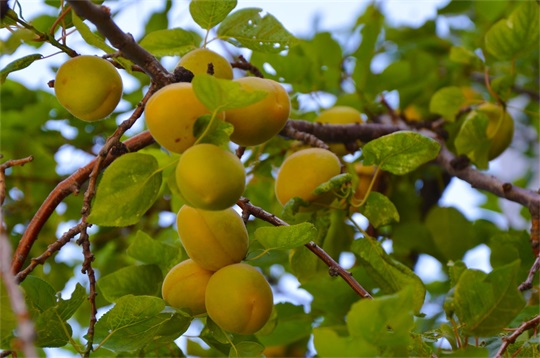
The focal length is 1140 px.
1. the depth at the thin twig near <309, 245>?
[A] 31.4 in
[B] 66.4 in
A
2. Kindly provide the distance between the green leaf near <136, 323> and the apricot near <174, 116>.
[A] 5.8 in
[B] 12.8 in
A
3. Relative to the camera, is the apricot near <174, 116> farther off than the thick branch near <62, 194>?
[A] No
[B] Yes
A
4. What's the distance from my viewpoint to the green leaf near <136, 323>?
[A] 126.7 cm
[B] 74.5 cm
B
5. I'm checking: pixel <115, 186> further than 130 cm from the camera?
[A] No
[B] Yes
A
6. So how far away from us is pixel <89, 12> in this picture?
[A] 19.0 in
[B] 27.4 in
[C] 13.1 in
B
